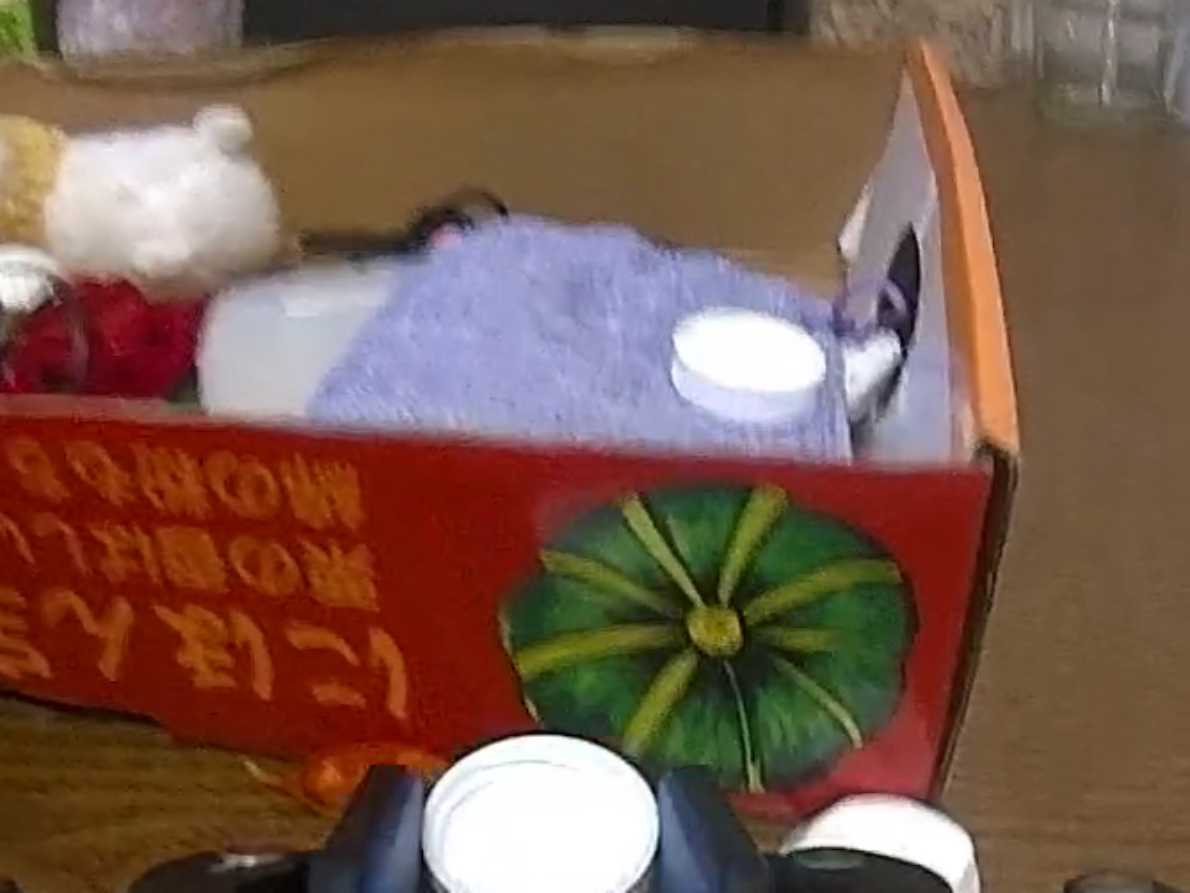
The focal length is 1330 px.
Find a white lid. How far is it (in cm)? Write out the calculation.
Location: (749, 367)
Edges: (673, 348), (821, 385)
Span in pixels = sqrt((821 - 673)^2 + (385 - 348)^2) = 153 px
Physical span ≈ 3.0 cm
Distance from the camera = focal length * physical span / span in pixels = 1330 * 3.0 / 153 = 26.1 cm
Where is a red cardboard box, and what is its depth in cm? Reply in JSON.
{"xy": [335, 600], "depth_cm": 20.0}
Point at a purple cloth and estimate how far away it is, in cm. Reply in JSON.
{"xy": [532, 328], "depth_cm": 26.0}
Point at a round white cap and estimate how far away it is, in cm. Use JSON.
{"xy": [897, 817], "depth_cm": 19.6}
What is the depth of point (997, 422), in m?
0.174
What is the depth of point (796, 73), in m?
0.363
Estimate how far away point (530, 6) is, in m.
0.587
